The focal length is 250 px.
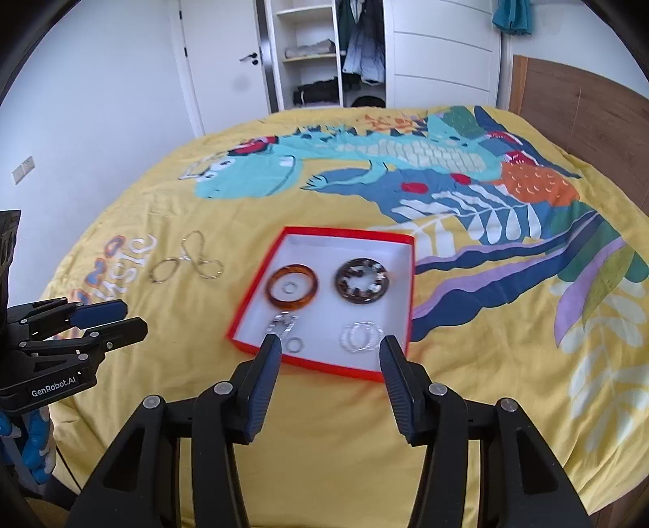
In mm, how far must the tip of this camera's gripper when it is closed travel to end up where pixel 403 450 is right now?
172

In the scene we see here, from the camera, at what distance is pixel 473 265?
34.1cm

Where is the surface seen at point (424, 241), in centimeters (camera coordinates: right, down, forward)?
(15.0, -5.8, 37.8)

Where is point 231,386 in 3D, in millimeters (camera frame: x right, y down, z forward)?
(-34, 38, 76)

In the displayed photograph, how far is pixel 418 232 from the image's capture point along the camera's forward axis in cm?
38.9

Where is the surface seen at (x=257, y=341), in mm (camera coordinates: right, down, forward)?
(-93, 82, 303)

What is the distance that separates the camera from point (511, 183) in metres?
0.475

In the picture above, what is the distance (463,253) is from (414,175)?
0.891 ft

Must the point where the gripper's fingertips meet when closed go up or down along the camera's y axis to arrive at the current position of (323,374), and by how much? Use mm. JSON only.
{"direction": "down", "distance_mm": 73}

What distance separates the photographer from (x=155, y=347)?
29.6cm

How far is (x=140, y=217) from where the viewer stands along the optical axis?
54.6 cm

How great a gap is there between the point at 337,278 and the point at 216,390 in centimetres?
28.4

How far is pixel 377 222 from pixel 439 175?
261mm

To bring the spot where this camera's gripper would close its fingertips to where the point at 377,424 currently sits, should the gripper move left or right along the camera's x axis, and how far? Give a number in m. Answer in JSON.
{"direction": "right", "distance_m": 0.048}

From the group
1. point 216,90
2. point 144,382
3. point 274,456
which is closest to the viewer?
point 274,456

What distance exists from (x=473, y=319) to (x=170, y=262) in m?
0.528

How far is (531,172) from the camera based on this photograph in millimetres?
448

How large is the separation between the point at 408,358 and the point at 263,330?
0.185 m

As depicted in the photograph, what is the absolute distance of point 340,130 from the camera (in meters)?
0.798

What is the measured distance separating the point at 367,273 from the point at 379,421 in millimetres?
199

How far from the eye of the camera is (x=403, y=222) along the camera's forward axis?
41.5 centimetres

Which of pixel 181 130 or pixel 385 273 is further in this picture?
pixel 181 130

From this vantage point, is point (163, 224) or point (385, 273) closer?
point (385, 273)

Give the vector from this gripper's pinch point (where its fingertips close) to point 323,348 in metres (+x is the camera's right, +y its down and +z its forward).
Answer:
(-0.010, 0.049, 0.162)

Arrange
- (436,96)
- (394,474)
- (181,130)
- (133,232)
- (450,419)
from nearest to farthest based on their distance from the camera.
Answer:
(450,419)
(394,474)
(133,232)
(436,96)
(181,130)

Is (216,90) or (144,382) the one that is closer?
(144,382)

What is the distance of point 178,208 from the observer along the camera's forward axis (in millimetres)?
546
